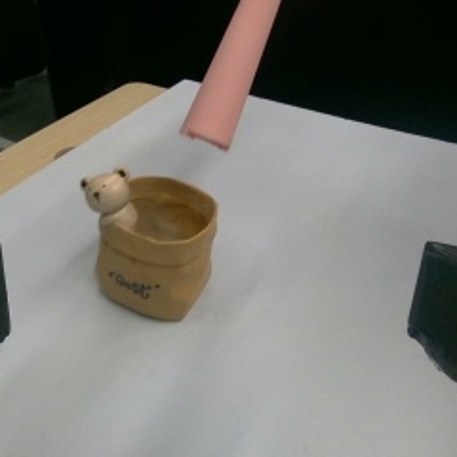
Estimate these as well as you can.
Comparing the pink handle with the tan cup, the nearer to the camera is the pink handle.
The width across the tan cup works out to 7 cm.
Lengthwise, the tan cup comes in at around 10 cm.
